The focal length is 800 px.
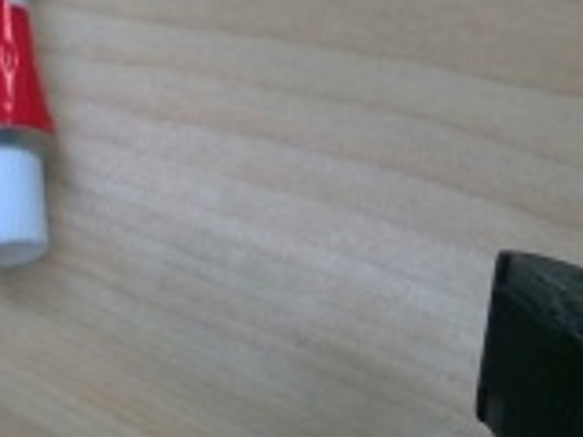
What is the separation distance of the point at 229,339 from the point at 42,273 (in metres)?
0.035

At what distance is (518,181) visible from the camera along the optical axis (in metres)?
0.152

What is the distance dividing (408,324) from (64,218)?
0.063 m

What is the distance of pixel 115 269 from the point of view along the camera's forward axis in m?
0.138

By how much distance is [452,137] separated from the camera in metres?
0.153

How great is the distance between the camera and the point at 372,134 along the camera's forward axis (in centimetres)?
15.1

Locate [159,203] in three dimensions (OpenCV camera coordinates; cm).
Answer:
(-2.4, -0.3, 14.2)

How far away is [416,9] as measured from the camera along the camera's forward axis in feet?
0.522

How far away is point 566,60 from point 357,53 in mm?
39

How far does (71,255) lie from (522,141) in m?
0.084

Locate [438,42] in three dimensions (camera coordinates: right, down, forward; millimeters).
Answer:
(27, -33, 158)

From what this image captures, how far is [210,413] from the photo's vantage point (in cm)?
13.3

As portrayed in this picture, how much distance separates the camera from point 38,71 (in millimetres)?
133

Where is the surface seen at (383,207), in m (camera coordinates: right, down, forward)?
(0.016, -0.002, 0.147)

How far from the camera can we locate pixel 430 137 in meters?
0.152

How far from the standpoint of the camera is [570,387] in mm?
84

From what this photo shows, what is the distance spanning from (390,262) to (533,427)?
0.187 ft

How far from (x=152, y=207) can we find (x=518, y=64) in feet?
0.241
